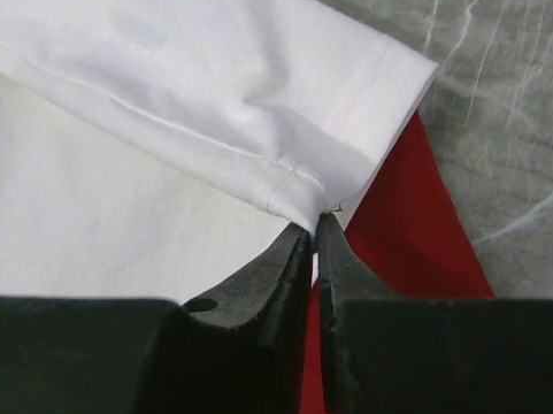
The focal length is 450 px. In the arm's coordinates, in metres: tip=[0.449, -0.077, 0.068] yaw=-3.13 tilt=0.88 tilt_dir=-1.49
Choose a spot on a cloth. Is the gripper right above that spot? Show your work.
Cloth: pixel (162, 106)
Spot straight below the gripper: (331, 208)
Error right in the picture ~ -0.063 m
Error up in the picture ~ 0.044 m
Picture right, in the arm's axes = (cos(yaw), sin(yaw)) = (cos(-3.13), sin(-3.13)) = (-1.000, -0.012)
Picture up, in the arm's axes = (-sin(yaw), cos(yaw)) = (0.012, -1.000)
Move = error right * picture right + error up * picture up = -0.063 * (-1.000, -0.012) + 0.044 * (0.012, -1.000) = (0.064, -0.043) m
New position = tip + move = (0.449, -0.077) + (0.064, -0.043) = (0.513, -0.120) m
Distance to move = sqrt(0.064**2 + (-0.043)**2) = 0.077 m
Lined up (within 0.02 m)? 0.077 >= 0.02, so no
